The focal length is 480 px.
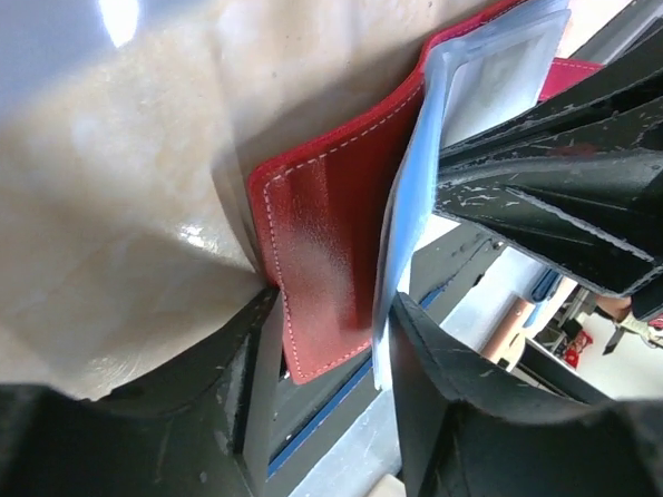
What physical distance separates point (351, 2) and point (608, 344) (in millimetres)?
5724

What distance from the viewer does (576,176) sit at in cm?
13.8

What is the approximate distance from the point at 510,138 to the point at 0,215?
0.13 metres

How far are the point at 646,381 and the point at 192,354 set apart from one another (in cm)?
560.6

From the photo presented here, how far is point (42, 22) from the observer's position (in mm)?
65

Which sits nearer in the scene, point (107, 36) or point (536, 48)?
point (107, 36)

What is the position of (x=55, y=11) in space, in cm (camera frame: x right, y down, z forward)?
(-3.8, -3.3, 6.5)

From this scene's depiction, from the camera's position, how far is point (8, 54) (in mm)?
64

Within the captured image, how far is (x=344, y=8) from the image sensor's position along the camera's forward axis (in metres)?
0.11

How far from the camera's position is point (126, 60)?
7.6 cm

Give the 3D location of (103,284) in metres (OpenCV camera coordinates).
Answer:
(-0.047, 0.007, 0.098)

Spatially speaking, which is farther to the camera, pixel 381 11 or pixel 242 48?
pixel 381 11

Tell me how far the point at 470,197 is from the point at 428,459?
98 mm

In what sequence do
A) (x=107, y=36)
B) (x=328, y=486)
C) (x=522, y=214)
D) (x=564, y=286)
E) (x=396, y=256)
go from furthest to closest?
1. (x=564, y=286)
2. (x=328, y=486)
3. (x=522, y=214)
4. (x=396, y=256)
5. (x=107, y=36)

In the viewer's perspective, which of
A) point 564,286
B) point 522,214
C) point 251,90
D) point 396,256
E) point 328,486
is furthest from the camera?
point 564,286

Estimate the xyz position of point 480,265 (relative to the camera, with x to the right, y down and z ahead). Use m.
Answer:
(0.102, 0.012, 0.330)

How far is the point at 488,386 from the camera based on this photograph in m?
0.08

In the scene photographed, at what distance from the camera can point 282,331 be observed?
0.15 metres

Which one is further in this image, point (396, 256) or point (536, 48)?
point (536, 48)

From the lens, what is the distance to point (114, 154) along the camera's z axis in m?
0.08

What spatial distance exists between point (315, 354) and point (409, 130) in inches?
3.24

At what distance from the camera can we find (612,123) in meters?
0.12
